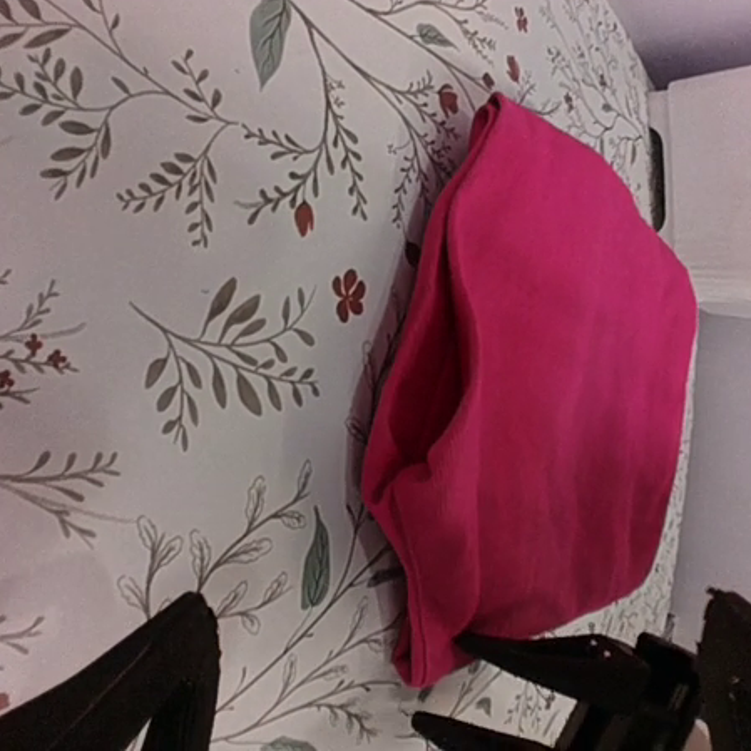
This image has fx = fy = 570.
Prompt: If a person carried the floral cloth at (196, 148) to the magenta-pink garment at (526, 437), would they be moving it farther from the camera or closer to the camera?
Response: farther

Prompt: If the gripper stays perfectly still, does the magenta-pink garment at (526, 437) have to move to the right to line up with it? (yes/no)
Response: No

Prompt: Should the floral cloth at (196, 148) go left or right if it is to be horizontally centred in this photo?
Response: right

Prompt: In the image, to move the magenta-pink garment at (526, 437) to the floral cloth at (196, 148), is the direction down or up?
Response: up

